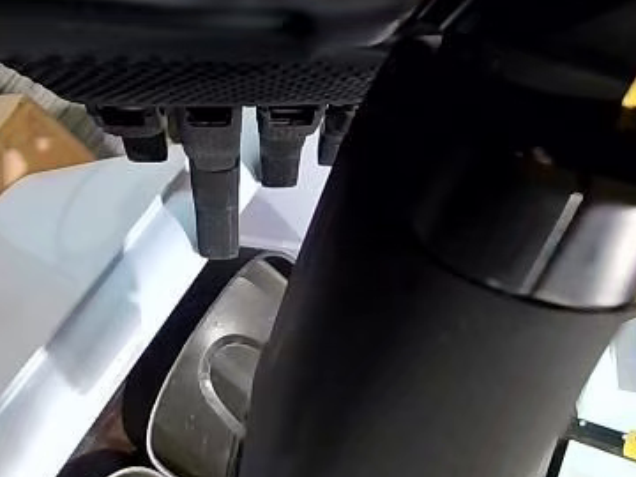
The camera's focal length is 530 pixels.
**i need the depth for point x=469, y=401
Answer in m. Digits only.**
0.064

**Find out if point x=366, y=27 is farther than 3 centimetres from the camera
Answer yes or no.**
yes

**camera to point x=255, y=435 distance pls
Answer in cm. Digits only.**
7.7

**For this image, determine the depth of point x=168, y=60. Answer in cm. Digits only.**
6.8

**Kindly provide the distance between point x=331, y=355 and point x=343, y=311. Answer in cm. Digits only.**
0.6

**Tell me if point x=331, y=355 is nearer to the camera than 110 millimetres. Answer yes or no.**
yes

